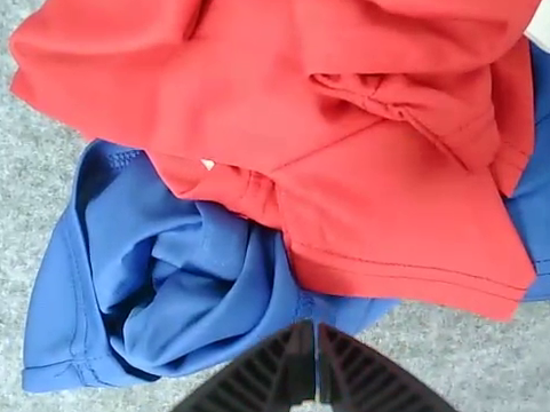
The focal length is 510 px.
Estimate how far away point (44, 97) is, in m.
0.194
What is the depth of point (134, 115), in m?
0.183
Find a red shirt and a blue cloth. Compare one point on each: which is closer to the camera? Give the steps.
Red shirt: at (356, 103), depth ~ 16.8 cm
Blue cloth: at (154, 269), depth ~ 20.3 cm
Compare the depths: 16.8 < 20.3
Answer: red shirt
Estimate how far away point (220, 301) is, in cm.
16.3
